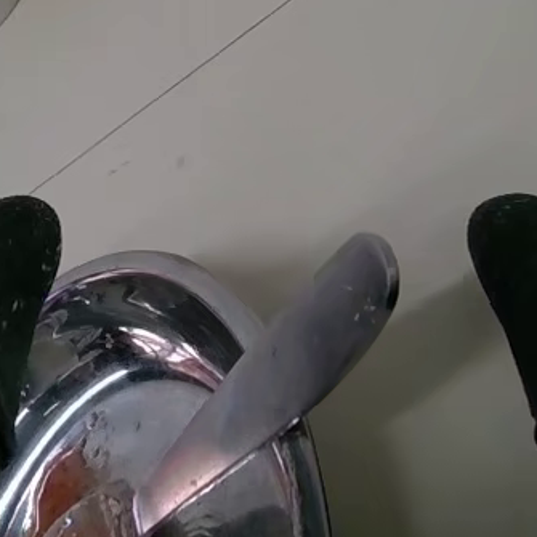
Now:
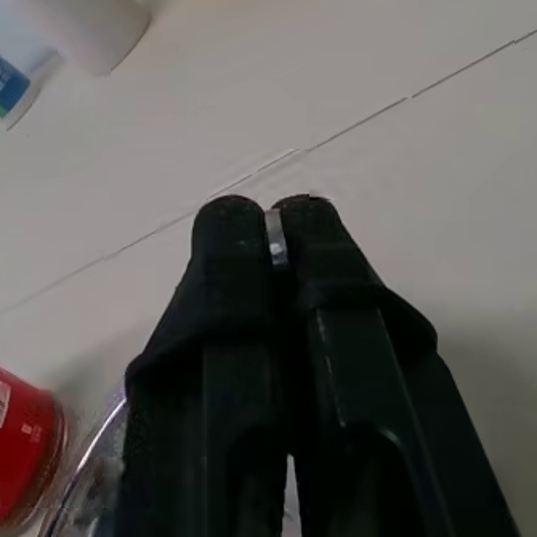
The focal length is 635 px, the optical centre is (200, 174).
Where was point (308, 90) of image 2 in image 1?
[172, 25]
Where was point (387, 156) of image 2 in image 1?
[243, 86]
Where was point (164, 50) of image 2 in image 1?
[43, 3]
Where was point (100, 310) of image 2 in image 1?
out of view
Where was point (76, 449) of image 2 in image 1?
out of view
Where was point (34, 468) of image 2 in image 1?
out of view
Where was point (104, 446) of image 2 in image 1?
out of view
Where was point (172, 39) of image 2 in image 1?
out of view
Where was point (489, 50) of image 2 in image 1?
out of view
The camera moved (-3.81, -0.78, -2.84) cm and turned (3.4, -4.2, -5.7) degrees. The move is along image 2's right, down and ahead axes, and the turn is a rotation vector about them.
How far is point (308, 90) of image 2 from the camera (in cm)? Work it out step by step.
In image 1: (172, 25)
Lens distortion: small
Without the rotation = (172, 25) rotated by (-3.4, 4.2, 5.7) degrees = (231, 64)
Shift in x = 231 − 308 = -77 px
Pixels from centre = 231 − 200 = 31 px
Depth = (focal length × move right − pixels from centre × move ahead) / shift = (635 × (-3.81) − 31 × (-2.84)) / (-77) = (-2419.35 − (-88.04)) / (-77) = -2331.31 / (-77) = 30.3 cm
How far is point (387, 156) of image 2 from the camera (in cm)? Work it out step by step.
In image 1: (243, 86)
Lens distortion: small
Without the rotation = (243, 86) rotated by (-3.4, 4.2, 5.7) degrees = (296, 131)
Shift in x = 296 − 387 = -91 px
Pixels from centre = 296 − 200 = 96 px
Depth = (focal length × move right − pixels from centre × move ahead) / shift = (635 × (-3.81) − 96 × (-2.84)) / (-91) = (-2419.35 − (-272.64)) / (-91) = -2146.71 / (-91) = 23.6 cm
